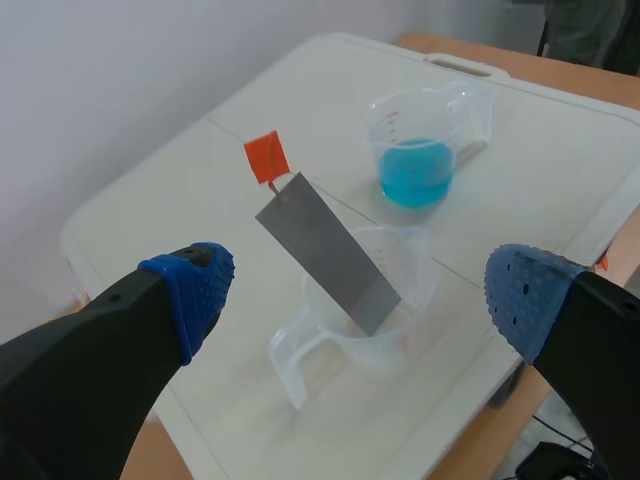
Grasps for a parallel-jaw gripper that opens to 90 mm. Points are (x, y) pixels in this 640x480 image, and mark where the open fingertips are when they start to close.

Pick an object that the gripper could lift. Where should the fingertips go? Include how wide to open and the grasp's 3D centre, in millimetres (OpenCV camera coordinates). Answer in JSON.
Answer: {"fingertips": [[229, 205], [324, 154]], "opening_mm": 67, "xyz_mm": [-28, -42, 243]}

